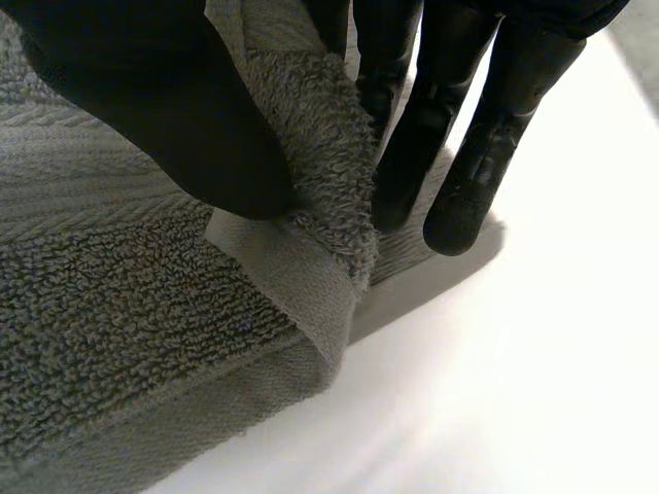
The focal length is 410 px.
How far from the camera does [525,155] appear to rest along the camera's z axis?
38.2 centimetres

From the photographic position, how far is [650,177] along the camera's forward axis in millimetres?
443

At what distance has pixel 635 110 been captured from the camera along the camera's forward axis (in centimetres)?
46.6

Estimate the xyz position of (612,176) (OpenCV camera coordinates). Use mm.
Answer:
(300, -70, 420)

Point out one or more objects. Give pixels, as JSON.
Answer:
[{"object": "towel", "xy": [125, 329]}]

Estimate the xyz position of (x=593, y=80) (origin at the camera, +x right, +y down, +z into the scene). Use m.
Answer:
(0.298, -0.182, 0.447)

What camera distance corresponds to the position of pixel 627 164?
0.436m

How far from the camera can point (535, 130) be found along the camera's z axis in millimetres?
397

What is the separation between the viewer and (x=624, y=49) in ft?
1.623

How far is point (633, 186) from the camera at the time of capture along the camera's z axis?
1.402ft

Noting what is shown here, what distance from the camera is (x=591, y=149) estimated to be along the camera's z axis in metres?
0.422
